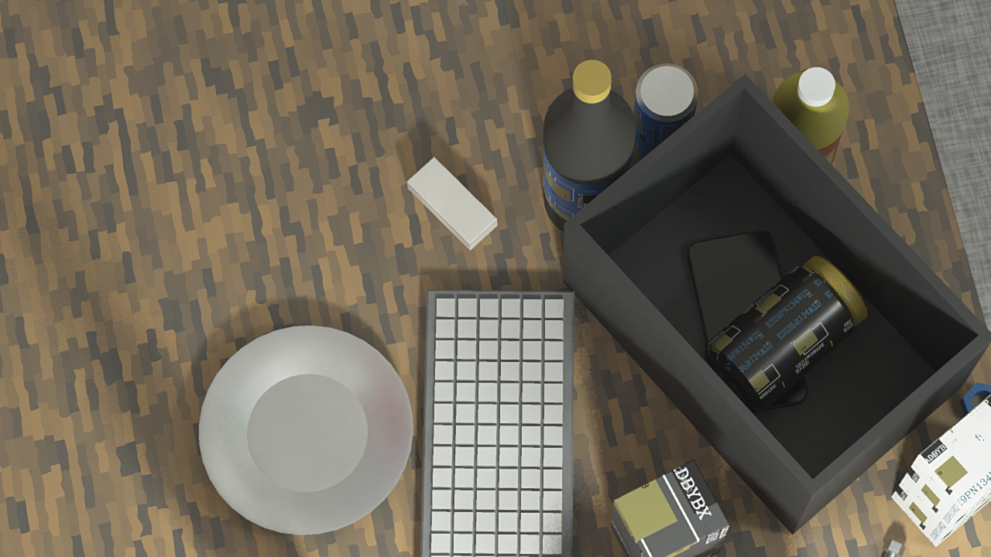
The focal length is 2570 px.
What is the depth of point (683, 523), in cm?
208.0
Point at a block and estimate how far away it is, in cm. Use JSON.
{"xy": [452, 203], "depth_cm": 227.2}
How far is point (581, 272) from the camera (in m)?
2.185
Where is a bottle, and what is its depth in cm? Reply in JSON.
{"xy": [585, 142], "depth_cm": 207.9}
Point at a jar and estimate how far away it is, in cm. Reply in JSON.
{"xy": [786, 333], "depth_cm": 216.5}
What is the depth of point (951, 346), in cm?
215.5
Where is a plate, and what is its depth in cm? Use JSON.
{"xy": [306, 430], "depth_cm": 223.4}
